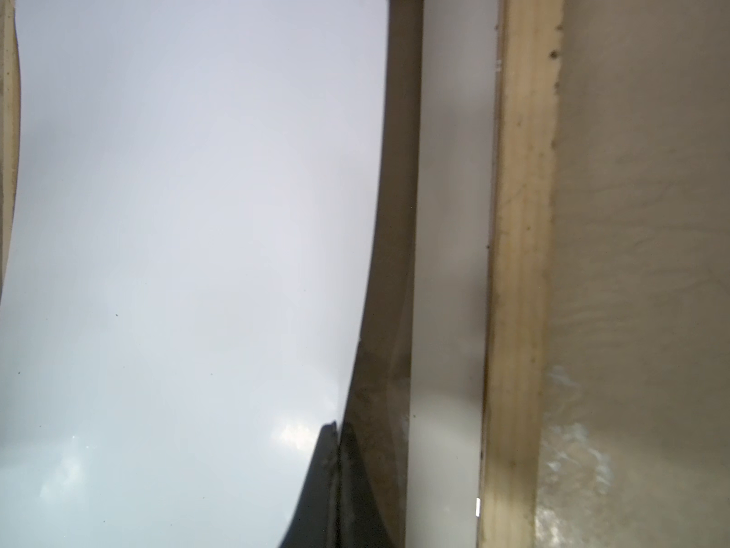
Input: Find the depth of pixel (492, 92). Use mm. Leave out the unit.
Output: 118
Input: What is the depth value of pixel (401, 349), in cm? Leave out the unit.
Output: 12.9
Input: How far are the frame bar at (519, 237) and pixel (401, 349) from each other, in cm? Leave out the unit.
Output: 5.9
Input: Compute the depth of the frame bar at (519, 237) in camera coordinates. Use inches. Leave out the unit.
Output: 4.0
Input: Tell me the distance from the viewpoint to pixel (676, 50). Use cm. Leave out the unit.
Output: 10.3
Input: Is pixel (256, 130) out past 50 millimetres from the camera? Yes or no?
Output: yes
